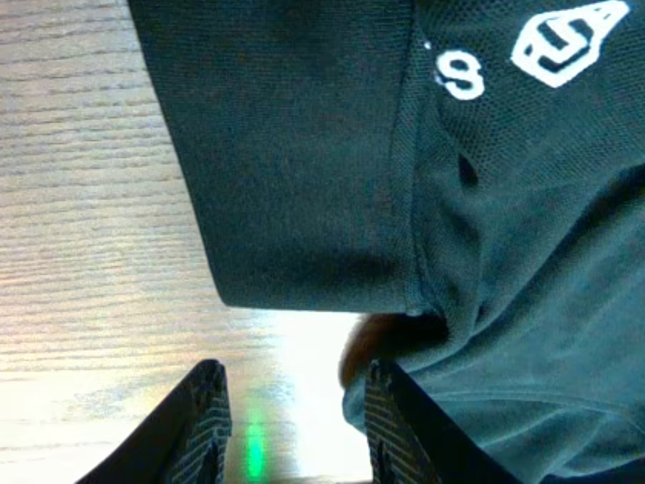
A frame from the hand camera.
what's the forward distance to the fabric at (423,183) from the fingertips along the gripper's pointing direction
A: 58 millimetres
B: 20 millimetres
C: 34 millimetres
A
Side offset from my fingertips to the fabric?
A: 36 millimetres to the left
B: 36 millimetres to the right
B
Which way in the onboard image, up or down, gets the tool pointing at the fabric?
A: down
B: up
B
